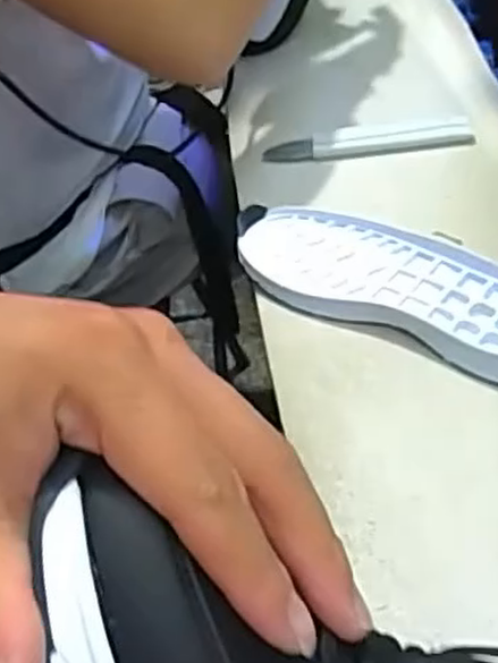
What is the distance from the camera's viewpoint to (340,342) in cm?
52.2

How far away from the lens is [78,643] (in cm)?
20.2

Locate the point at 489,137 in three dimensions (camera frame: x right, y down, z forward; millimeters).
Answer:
(194, -156, 647)

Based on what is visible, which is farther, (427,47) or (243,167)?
(427,47)

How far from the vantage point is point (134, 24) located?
55.4 cm

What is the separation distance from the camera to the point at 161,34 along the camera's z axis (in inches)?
21.85

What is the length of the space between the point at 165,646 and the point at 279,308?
357 millimetres

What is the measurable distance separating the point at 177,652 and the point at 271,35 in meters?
0.703

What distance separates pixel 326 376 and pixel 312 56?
423mm

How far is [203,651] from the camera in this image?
8.24 inches

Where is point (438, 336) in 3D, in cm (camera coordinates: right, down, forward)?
(11.7, 0.3, 49.6)

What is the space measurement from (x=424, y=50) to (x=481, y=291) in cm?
34.0

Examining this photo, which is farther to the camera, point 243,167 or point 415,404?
point 243,167

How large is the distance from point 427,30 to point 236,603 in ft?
2.333

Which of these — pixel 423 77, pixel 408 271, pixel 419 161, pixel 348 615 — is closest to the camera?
pixel 348 615

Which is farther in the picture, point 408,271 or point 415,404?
point 408,271

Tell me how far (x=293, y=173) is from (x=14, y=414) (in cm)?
48.7

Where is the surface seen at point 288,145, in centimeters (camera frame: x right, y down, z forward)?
(3.3, -15.1, 66.6)

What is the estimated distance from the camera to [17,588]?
0.659 feet

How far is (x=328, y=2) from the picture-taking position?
0.862 metres

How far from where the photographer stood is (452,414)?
46.9 centimetres

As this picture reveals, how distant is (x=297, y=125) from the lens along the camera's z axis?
0.697 meters

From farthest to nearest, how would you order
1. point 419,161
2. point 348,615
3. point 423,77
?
point 423,77 → point 419,161 → point 348,615
